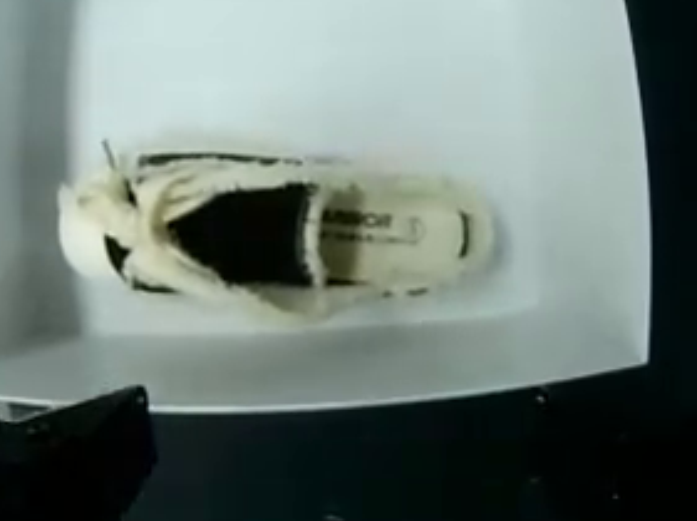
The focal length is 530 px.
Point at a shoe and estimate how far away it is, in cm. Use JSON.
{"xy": [291, 239], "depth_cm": 27.7}
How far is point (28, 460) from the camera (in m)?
0.061
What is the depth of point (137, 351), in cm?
30.1
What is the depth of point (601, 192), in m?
0.243
